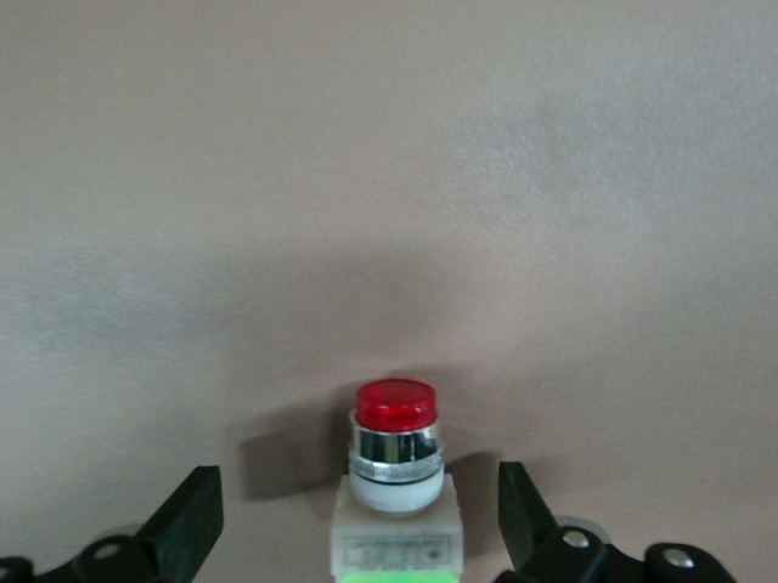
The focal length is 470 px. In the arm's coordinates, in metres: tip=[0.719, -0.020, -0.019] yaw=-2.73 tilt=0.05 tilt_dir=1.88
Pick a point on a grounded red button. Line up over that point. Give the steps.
Grounded red button: at (394, 480)
Going straight down, the gripper lands at: (363, 475)
Error right in the picture ≈ 0.011 m
Error up in the picture ≈ 0.016 m
Picture right, in the arm's axes = (cos(yaw), sin(yaw)) = (cos(-2.73), sin(-2.73)) = (-0.916, -0.400)
Picture up, in the arm's axes = (-sin(yaw), cos(yaw)) = (0.400, -0.916)
Move = error right · picture right + error up · picture up = 0.011 · (-0.916, -0.400) + 0.016 · (0.400, -0.916) = (-0.004, -0.019) m
Goal = tip + move = (0.719, -0.020) + (-0.004, -0.019) = (0.715, -0.039) m
Length of the move = √((-0.004)² + (-0.019)²) = 0.019 m
Lined up to begin with (within 0.02 m)? 0.019 < 0.02, so yes
